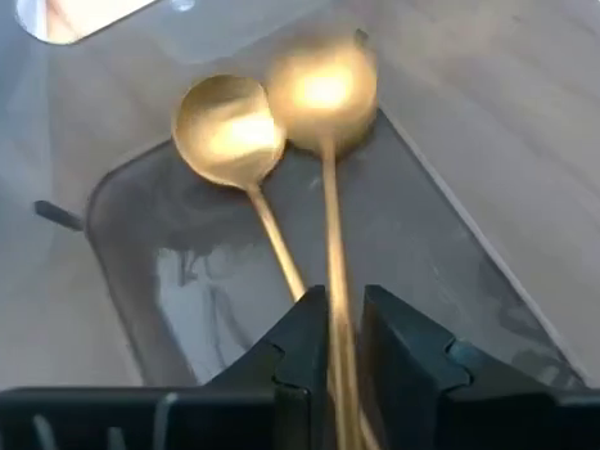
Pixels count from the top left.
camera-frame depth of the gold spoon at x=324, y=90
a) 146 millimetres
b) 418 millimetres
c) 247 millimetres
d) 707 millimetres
a
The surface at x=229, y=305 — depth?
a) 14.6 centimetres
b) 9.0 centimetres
a
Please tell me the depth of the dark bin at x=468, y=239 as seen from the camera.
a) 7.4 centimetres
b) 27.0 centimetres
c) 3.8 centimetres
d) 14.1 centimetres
d
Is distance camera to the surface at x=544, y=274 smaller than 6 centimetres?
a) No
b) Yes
a
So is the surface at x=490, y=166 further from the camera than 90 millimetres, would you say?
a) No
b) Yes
b
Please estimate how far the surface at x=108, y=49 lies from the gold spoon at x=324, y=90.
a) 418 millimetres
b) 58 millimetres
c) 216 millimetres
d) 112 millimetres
d
